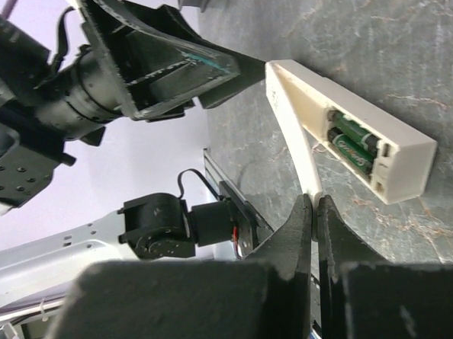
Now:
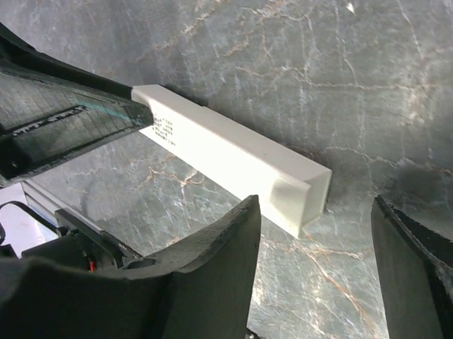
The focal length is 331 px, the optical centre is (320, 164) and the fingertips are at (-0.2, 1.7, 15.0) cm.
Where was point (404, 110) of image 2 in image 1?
out of view
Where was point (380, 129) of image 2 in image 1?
out of view
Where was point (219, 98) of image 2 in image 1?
[351, 56]
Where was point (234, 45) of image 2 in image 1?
out of view
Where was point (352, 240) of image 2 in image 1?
out of view
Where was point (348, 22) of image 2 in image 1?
out of view
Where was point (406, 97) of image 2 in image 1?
out of view
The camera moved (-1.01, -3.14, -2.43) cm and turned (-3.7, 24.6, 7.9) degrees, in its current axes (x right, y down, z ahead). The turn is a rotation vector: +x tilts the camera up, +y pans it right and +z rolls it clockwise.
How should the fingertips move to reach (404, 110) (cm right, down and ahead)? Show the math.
In image 1: out of view, so can't triangulate
Depth ≈ 13.3 cm
Right of the camera = (x − centre x) × depth ÷ focal length = (404 − 320) × 13.3 ÷ 331 = 3.4 cm
Down from the camera = (y − centre y) × depth ÷ focal length = (110 − 164) × 13.3 ÷ 331 = -2.2 cm
From the fingertips = (right, down, depth) − fingertips = (3.4, -2.2, 13.3) − (-0.2, 1.7, 15.0) = (3.6, -3.9, -1.7) cm
Would the fingertips close on that exact spot? no
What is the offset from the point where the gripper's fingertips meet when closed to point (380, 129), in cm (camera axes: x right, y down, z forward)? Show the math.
In image 1: out of view, so can't triangulate
Depth ≈ 14.2 cm
Right of the camera = (x − centre x) × depth ÷ focal length = (380 − 320) × 14.2 ÷ 331 = 2.6 cm
Down from the camera = (y − centre y) × depth ÷ focal length = (129 − 164) × 14.2 ÷ 331 = -1.5 cm
From the fingertips = (right, down, depth) − fingertips = (2.6, -1.5, 14.2) − (-0.2, 1.7, 15.0) = (2.8, -3.2, -0.8) cm
Would the fingertips close on that exact spot? no
